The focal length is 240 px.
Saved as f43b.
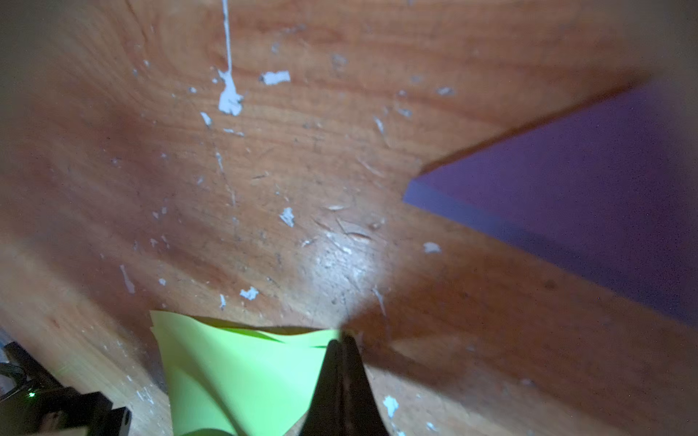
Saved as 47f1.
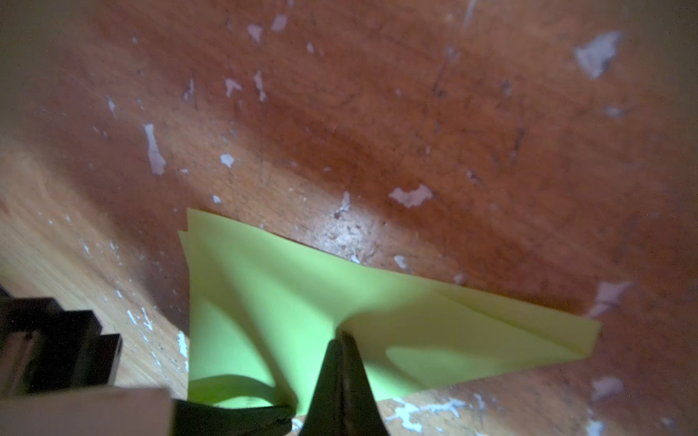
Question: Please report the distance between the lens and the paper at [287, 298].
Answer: approximately 10.0 cm

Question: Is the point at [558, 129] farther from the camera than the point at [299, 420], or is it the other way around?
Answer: the point at [299, 420]

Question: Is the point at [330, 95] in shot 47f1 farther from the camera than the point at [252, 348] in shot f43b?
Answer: no

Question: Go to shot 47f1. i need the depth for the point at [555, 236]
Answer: approximately 6.1 cm

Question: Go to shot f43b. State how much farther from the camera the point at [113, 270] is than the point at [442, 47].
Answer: approximately 9.8 cm

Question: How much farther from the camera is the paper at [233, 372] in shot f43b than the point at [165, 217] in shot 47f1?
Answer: 2.3 cm

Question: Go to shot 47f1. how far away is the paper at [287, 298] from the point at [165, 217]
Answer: approximately 6.6 cm

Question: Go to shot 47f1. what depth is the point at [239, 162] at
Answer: approximately 8.7 cm

